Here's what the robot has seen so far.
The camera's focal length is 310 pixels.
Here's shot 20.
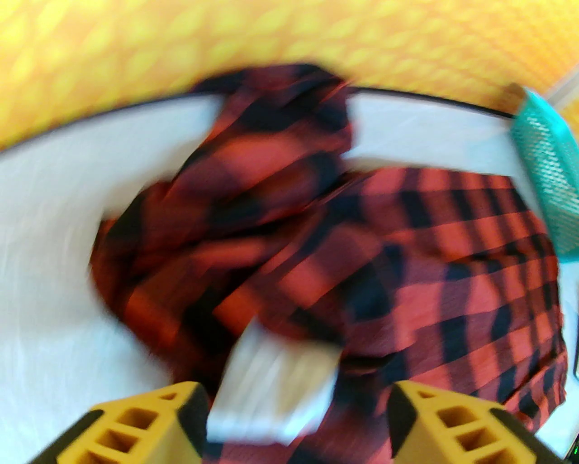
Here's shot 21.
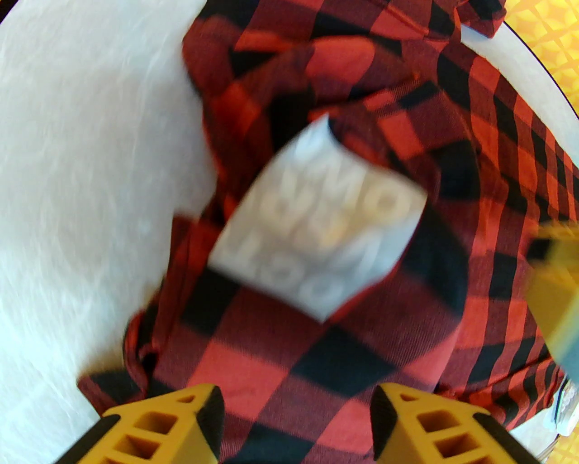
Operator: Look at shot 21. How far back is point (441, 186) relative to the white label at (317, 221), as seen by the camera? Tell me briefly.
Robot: Approximately 65 millimeters.
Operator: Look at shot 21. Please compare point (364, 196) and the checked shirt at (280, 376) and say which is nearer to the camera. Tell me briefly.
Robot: Point (364, 196), by the look of it.
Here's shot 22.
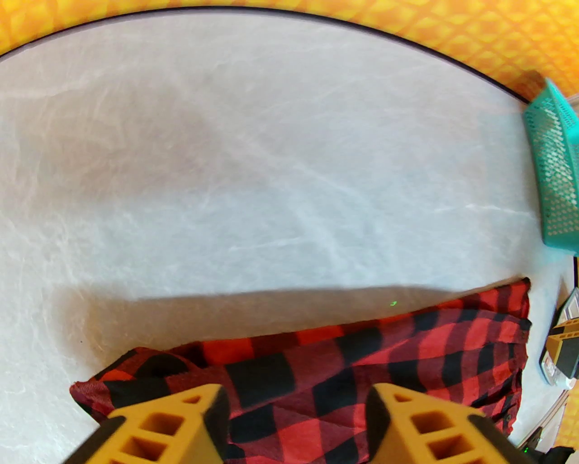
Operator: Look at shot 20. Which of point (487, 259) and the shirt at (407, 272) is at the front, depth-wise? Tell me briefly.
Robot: The closer one is the shirt at (407, 272).
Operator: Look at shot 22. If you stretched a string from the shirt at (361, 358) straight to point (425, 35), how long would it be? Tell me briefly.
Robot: About 429 millimeters.
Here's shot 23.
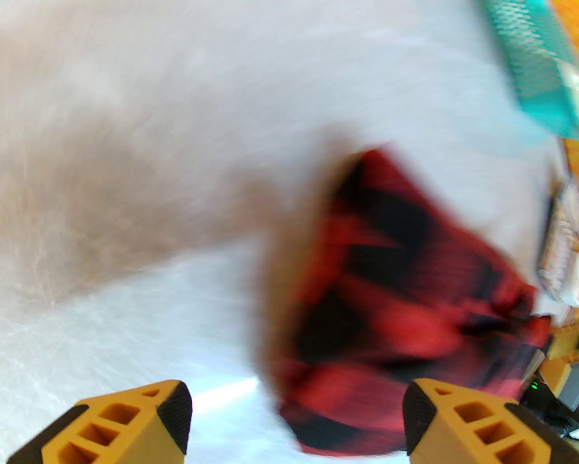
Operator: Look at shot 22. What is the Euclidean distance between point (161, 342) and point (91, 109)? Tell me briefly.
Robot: ~209 millimeters
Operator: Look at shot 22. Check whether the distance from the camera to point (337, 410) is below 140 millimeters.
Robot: Nope
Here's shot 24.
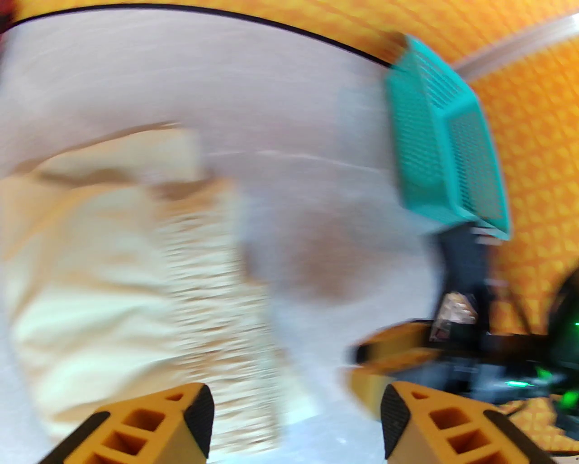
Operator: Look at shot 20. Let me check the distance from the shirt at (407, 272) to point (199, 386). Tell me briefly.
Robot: They're about 206 millimeters apart.
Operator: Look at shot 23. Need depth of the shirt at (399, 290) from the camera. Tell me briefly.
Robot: It's roughly 140 millimeters from the lens.
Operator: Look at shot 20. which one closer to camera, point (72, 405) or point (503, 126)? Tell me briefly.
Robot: Closer: point (72, 405)
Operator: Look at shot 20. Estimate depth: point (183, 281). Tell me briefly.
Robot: I'd say 175 millimeters.
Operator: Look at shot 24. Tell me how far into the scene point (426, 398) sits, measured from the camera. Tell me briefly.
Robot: The camera is 72 millimeters from point (426, 398).
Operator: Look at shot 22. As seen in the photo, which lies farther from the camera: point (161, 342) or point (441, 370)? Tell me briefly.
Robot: It would be point (441, 370).
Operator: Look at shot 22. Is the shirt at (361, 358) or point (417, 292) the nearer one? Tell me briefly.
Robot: That's the shirt at (361, 358).
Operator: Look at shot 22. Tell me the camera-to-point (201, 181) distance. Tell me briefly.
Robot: Point (201, 181) sits about 228 millimeters away.
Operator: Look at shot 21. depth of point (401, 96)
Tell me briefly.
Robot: It's 153 millimeters away.
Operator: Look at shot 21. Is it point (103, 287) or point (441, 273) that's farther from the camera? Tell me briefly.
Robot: Point (103, 287) is the more distant one.
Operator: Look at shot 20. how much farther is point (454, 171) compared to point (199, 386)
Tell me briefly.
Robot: Point (454, 171) is farther by 234 millimeters.
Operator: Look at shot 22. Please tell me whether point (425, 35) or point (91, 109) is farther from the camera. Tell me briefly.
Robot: Point (425, 35) sits farther back.
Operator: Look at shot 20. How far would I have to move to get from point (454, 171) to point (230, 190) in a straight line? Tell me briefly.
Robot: 268 millimeters
